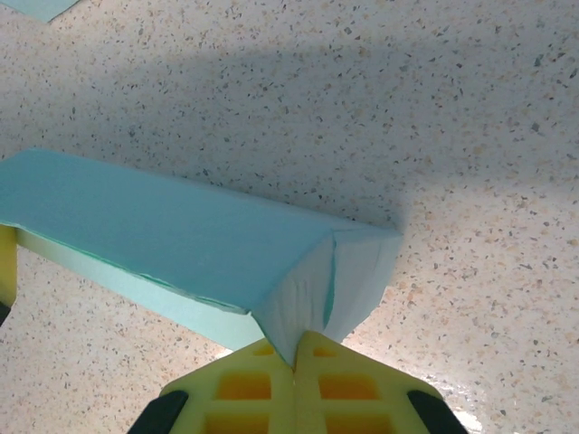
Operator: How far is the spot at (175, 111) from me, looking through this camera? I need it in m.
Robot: 0.246 m
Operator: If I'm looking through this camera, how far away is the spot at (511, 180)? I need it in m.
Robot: 0.175 m
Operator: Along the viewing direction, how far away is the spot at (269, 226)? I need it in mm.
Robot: 103 mm
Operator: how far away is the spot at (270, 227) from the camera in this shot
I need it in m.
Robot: 0.102 m
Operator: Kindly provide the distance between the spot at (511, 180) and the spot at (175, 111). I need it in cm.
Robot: 21.0 cm
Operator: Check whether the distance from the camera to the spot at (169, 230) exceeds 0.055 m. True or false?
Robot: true
